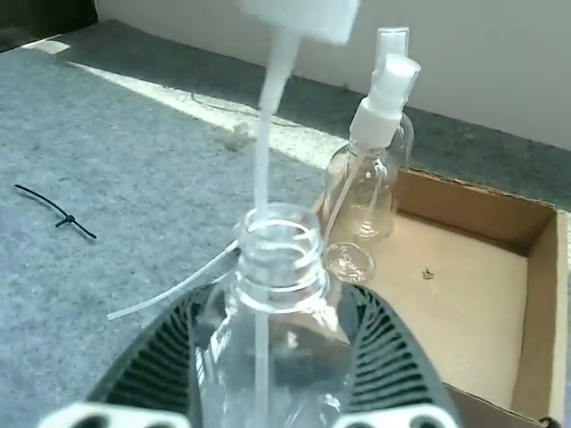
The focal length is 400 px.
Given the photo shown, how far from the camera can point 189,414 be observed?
8.0cm

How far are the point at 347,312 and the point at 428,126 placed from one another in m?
0.367

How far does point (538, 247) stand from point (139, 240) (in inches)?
11.28

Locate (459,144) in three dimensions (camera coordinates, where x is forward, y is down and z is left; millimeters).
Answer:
(406, -71, -164)

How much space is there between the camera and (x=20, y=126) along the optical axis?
1.398 feet

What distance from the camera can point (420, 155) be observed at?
1.285 feet

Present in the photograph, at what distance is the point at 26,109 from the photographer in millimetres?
453

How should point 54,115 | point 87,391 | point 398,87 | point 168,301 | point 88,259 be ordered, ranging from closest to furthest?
point 398,87
point 87,391
point 168,301
point 88,259
point 54,115

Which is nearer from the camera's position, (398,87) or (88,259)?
(398,87)

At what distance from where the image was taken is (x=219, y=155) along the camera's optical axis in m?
0.388

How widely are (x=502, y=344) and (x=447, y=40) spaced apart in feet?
0.991

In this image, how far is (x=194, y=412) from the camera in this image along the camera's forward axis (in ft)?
0.265

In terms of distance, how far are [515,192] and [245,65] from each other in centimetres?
36.8

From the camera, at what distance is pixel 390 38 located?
22.6cm

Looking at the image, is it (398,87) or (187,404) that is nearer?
(187,404)

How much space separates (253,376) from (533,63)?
0.400 meters

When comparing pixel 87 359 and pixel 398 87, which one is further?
pixel 87 359

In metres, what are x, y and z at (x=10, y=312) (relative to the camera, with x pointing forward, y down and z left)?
(0.257, 0.063, 0.182)

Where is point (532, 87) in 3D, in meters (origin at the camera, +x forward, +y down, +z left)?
(0.387, -0.122, -0.227)

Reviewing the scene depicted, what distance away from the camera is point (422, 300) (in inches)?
10.41

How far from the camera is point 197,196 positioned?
0.343 metres

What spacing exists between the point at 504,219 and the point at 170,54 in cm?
48.4

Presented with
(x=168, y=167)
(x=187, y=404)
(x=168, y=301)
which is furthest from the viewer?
(x=168, y=167)
